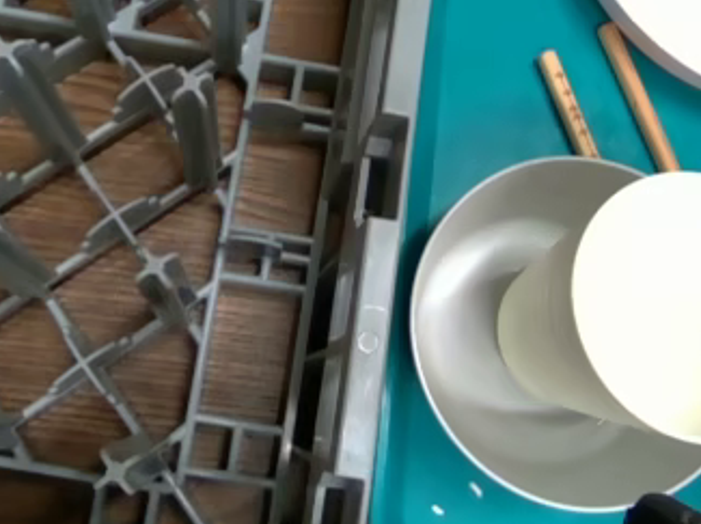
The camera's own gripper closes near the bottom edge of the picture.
The estimated depth of the grey bowl at [460, 305] from the camera is 11.0 inches.
To be in line with the white cup at [697, 305], the fingertips should slide 4.7 inches right.
In the photo, the grey bowl at [460, 305] is found to the right of the gripper.
